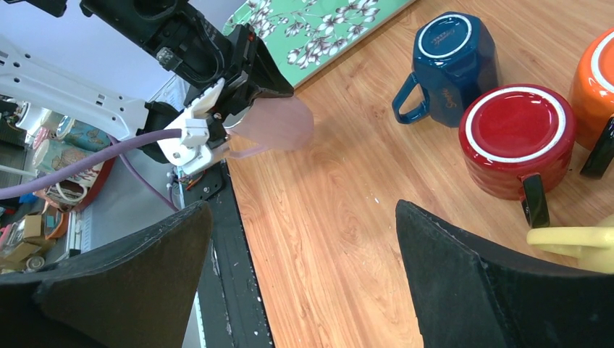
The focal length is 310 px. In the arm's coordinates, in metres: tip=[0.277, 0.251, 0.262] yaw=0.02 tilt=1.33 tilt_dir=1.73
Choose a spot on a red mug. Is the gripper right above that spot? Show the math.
Red mug: pixel (517, 130)
Where the gripper would land: (414, 266)
Error right in the picture ≈ 0.118 m
Error up in the picture ≈ 0.091 m
Picture right, in the arm's axes = (cos(yaw), sin(yaw)) = (cos(0.02), sin(0.02)) = (1.000, 0.020)
Picture up, in the arm's axes = (-sin(yaw), cos(yaw)) = (-0.020, 1.000)
Move = error right × picture right + error up × picture up = 0.118 × (1.000, 0.020) + 0.091 × (-0.020, 1.000) = (0.116, 0.093) m
Goal = tip + move = (0.277, 0.251) + (0.116, 0.093) = (0.393, 0.344) m
Distance to move = √(0.116² + 0.093²) = 0.149 m
Lined up (within 0.02 m)? 0.149 ≥ 0.02, so no
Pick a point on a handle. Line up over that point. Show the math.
Handle: pixel (408, 117)
Where the gripper would land: (414, 266)
Error right in the picture ≈ 0.023 m
Error up in the picture ≈ 0.173 m
Picture right, in the arm's axes = (cos(yaw), sin(yaw)) = (cos(0.02), sin(0.02)) = (1.000, 0.020)
Picture up, in the arm's axes = (-sin(yaw), cos(yaw)) = (-0.020, 1.000)
Move = error right × picture right + error up × picture up = 0.023 × (1.000, 0.020) + 0.173 × (-0.020, 1.000) = (0.020, 0.173) m
Goal = tip + move = (0.277, 0.251) + (0.020, 0.173) = (0.297, 0.424) m
Distance to move = √(0.020² + 0.173²) = 0.174 m
Already lined up (within 0.02 m)? 0.174 ≥ 0.02, so no
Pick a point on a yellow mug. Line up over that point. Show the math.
Yellow mug: pixel (585, 243)
Where the gripper would land: (414, 266)
Error right in the picture ≈ 0.136 m
Error up in the picture ≈ -0.003 m
Picture right, in the arm's axes = (cos(yaw), sin(yaw)) = (cos(0.02), sin(0.02)) = (1.000, 0.020)
Picture up, in the arm's axes = (-sin(yaw), cos(yaw)) = (-0.020, 1.000)
Move = error right × picture right + error up × picture up = 0.136 × (1.000, 0.020) + (-0.003) × (-0.020, 1.000) = (0.136, 0.000) m
Goal = tip + move = (0.277, 0.251) + (0.136, 0.000) = (0.413, 0.251) m
Distance to move = √(0.136² + 0.000²) = 0.136 m
Already lined up (within 0.02 m)? 0.136 ≥ 0.02, so no
